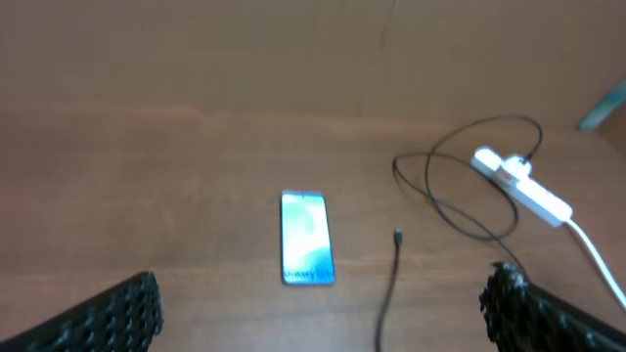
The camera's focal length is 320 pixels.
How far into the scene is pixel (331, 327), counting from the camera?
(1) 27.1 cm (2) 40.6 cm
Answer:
(2)
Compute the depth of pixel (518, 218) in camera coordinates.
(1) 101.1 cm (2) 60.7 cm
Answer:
(2)
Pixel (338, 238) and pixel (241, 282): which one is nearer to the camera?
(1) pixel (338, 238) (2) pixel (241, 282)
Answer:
(2)
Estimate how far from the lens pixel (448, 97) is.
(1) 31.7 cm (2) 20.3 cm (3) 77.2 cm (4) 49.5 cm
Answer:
(3)
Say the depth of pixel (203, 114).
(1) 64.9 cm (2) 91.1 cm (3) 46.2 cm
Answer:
(1)
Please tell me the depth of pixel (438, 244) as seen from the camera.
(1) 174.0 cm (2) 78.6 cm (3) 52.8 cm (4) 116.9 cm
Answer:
(3)
